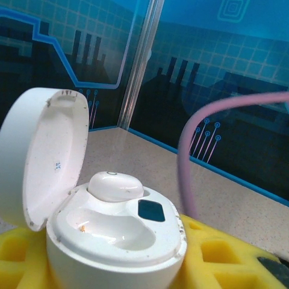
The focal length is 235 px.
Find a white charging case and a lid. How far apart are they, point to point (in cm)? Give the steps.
White charging case: pixel (120, 238), depth: about 5.9 cm
Lid: pixel (38, 160), depth: about 6.4 cm
Difference in the image plane: about 2.9 cm
Depth difference = 6.4 - 5.9 = 0.5 cm
Total distance = sqrt(difference in the image plane^2 + depth difference^2) = sqrt(2.9^2 + 0.5^2) = 2.9 cm
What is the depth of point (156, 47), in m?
0.86
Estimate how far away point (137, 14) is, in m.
0.80
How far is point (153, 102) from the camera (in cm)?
90.4
